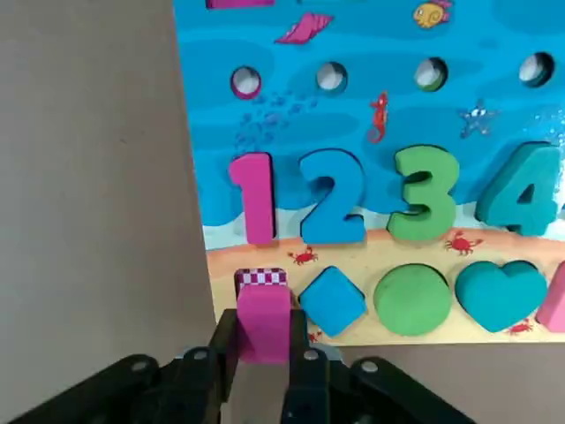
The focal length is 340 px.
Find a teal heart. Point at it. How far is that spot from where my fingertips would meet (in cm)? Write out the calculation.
Where the fingertips would meet: pixel (266, 328), depth ≈ 15.6 cm
Teal heart: pixel (499, 296), depth ≈ 14.8 cm
Forward = object depth - fingertip depth = 14.8 - 15.6 = -0.8 cm
Right of the fingertips ≈ 10.2 cm
Down from the fingertips ≈ -1.6 cm
Distance = √(forward² + right² + down²) = √((-0.8)² + 10.2² + (-1.6)²) = 10.4 cm
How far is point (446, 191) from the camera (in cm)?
13.5
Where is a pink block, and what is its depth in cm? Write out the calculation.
Location: (263, 305)
Edge pixels: (263, 285), (263, 362)
Apparent span = 362 - 285 = 77 px
Physical span ≈ 3.3 cm
Depth = focal length × physical span / apparent span = 340 × 3.3 / 77 = 14.6 cm
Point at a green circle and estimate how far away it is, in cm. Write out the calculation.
Location: (412, 295)
Edge pixels: (378, 317), (445, 283)
Apparent span = √((445 - 378)² + (317 - 283)²) = 75 px
Physical span ≈ 3.2 cm
Depth = focal length × physical span / apparent span = 340 × 3.2 / 75 = 14.5 cm
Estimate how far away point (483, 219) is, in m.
0.138
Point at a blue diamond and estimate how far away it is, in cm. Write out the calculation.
Location: (332, 302)
Edge pixels: (312, 281), (353, 322)
Apparent span = √((353 - 312)² + (322 - 281)²) = 58 px
Physical span ≈ 2.7 cm
Depth = focal length × physical span / apparent span = 340 × 2.7 / 58 = 15.8 cm
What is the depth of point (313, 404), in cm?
7.9
